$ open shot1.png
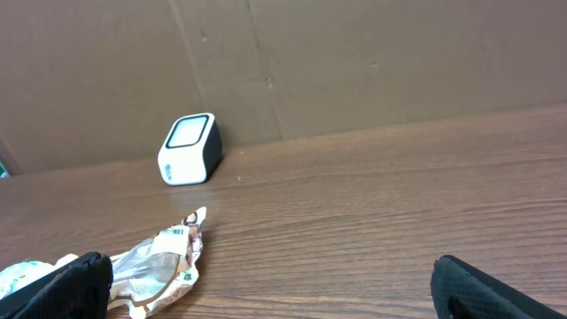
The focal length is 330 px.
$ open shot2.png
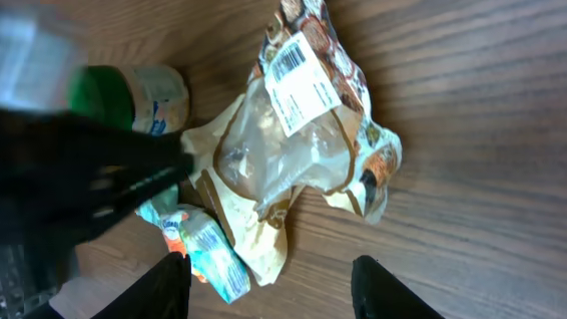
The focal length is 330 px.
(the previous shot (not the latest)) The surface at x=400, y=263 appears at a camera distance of 32.5 cm.
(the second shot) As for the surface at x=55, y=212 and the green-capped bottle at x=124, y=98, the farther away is the green-capped bottle at x=124, y=98.
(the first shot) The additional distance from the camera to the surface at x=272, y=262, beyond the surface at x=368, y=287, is 5.7 cm.
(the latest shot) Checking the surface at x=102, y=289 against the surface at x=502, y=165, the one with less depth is the surface at x=502, y=165.
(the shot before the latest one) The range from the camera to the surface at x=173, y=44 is 61.4 cm.
